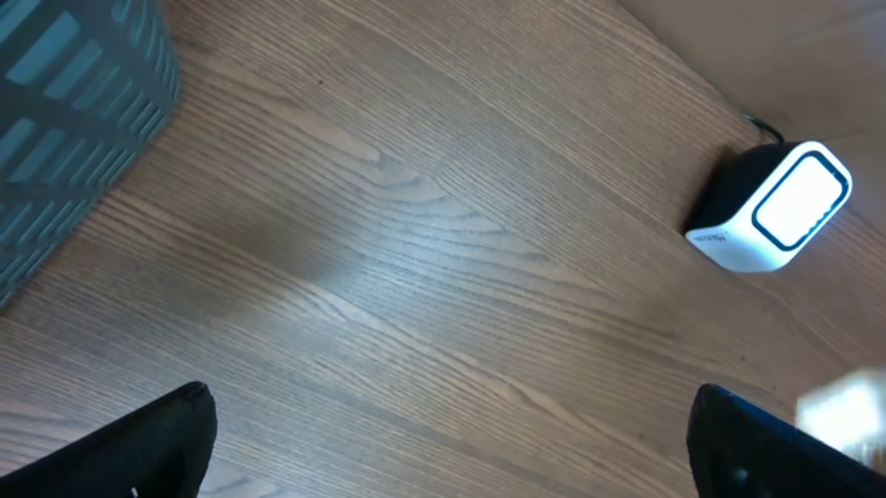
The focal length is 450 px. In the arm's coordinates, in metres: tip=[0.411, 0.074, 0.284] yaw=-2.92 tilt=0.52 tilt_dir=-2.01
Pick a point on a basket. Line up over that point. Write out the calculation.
Basket: pixel (69, 126)
Spot straight below the gripper: (327, 273)
Gap right in the image ≈ -0.121 m
Gap up in the image ≈ 0.082 m
Image right, in the arm's axes = (cos(yaw), sin(yaw)) = (cos(-2.92), sin(-2.92)) = (-0.976, -0.220)
Image up, in the arm's axes = (-sin(yaw), cos(yaw)) = (0.220, -0.976)
Move = gap right × image right + gap up × image up = -0.121 × (-0.976, -0.220) + 0.082 × (0.220, -0.976) = (0.136, -0.053) m
Target = tip + move = (0.411, 0.074) + (0.136, -0.053) = (0.547, 0.021) m
Length of the move = √(0.136² + (-0.053)²) = 0.146 m
Lined up before moving (within 0.02 m)? 0.146 ≥ 0.02, so no
